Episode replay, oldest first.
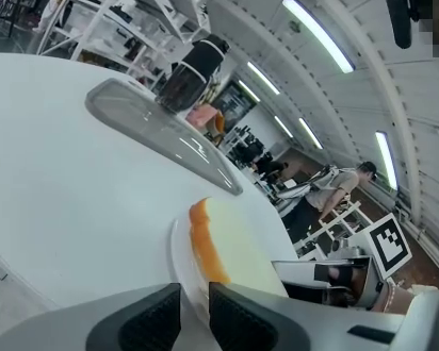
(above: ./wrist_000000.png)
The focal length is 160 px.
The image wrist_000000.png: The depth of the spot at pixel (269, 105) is 514.0cm.
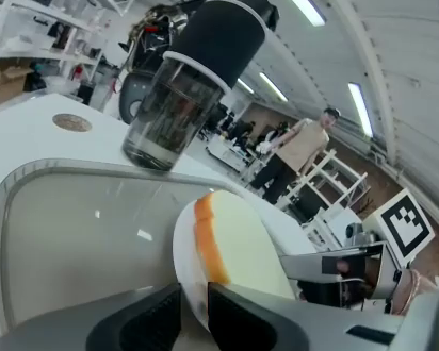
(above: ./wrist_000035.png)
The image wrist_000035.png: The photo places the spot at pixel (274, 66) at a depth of 381.3cm.
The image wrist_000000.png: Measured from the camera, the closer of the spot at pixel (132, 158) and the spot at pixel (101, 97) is the spot at pixel (132, 158).
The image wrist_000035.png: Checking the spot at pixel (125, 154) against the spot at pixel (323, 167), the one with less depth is the spot at pixel (125, 154).
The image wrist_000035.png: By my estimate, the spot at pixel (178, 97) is 16.0cm from the camera.
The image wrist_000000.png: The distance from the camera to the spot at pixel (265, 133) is 526.5cm.
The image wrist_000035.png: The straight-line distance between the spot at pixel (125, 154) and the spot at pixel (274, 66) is 481.3cm.
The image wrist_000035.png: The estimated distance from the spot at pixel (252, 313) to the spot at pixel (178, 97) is 18.6cm.
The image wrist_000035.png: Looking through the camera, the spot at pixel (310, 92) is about 373.1cm away.
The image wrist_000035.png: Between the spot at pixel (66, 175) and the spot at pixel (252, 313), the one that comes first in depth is the spot at pixel (252, 313).
